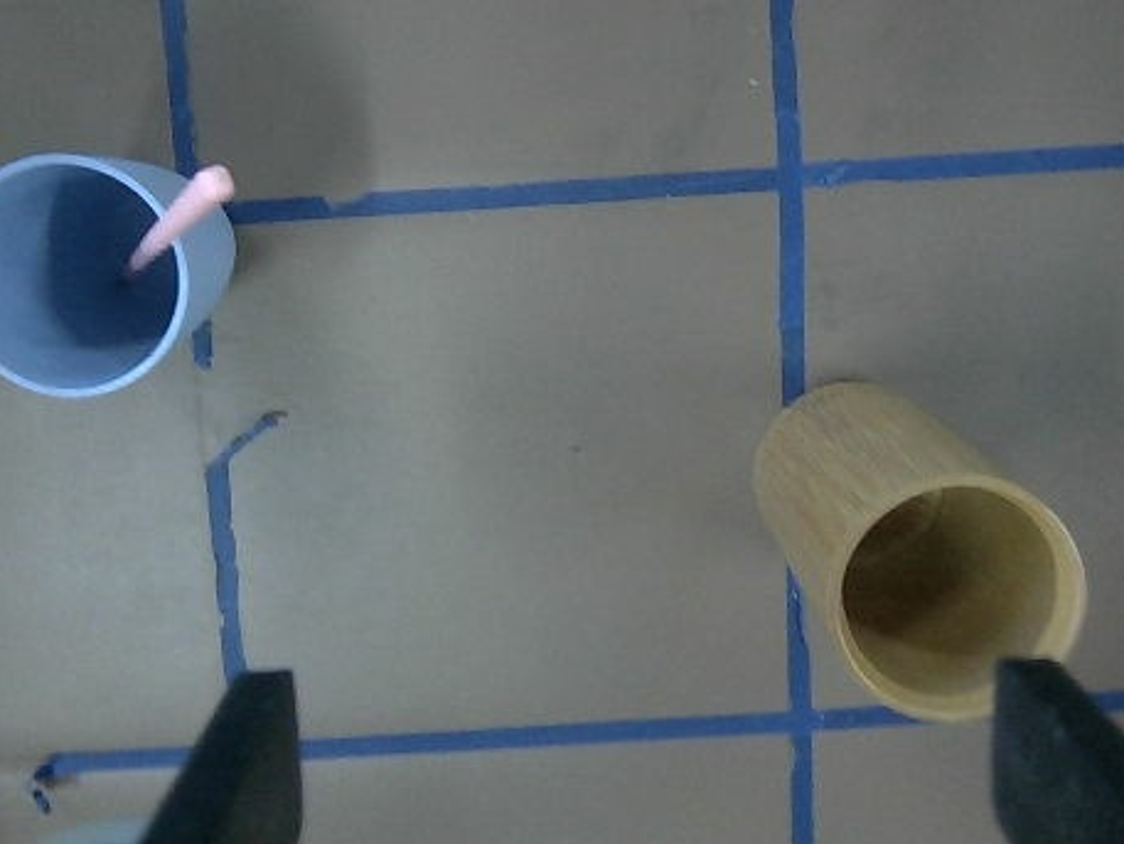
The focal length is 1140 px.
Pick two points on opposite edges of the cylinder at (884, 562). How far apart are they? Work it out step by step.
Physical size ≈ 7.1 cm
Edge pixels: (819, 612), (999, 476)
Size in pixels = √((999 - 819)² + (612 - 476)²) = 226 px
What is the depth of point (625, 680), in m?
0.498
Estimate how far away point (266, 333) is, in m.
0.477
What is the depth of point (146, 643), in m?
0.496
